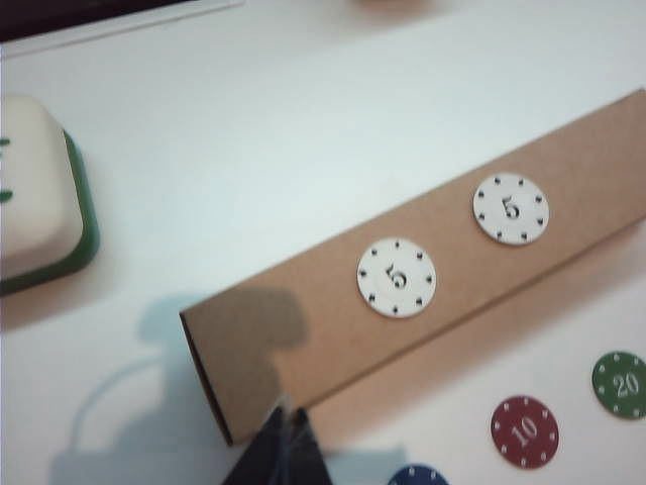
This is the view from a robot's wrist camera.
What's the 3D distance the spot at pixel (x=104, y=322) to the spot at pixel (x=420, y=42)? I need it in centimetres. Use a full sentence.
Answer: The vector from the spot at pixel (x=104, y=322) to the spot at pixel (x=420, y=42) has a length of 30.0 cm.
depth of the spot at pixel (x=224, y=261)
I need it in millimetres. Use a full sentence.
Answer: From the lens, the spot at pixel (x=224, y=261) is about 293 mm away.
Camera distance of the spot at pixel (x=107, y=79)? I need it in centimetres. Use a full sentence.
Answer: Along the camera's viewing axis, the spot at pixel (x=107, y=79) is 33.6 cm out.
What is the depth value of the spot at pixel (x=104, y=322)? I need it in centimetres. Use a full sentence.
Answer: The z-distance from the camera to the spot at pixel (x=104, y=322) is 27.8 cm.
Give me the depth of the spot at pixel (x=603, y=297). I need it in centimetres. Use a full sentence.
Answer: Along the camera's viewing axis, the spot at pixel (x=603, y=297) is 29.5 cm out.
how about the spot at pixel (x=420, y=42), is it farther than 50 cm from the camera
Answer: no
